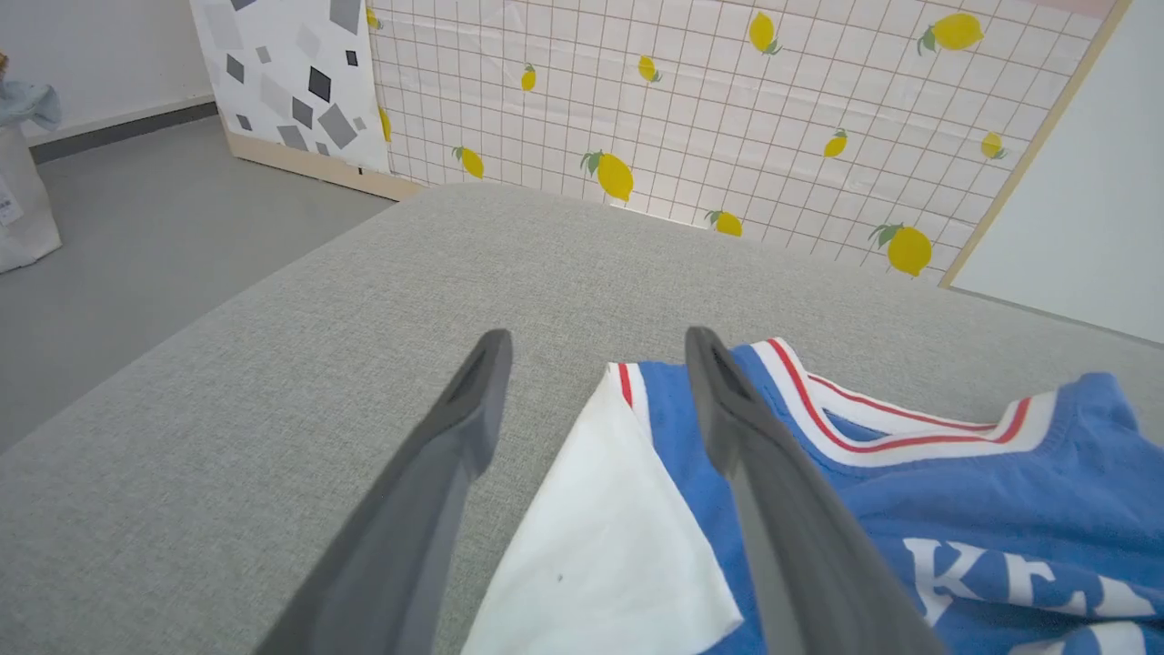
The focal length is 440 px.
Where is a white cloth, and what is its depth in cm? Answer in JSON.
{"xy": [596, 592], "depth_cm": 15.2}
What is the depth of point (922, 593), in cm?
15.9
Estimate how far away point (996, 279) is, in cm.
95.4
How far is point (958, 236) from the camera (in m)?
0.781
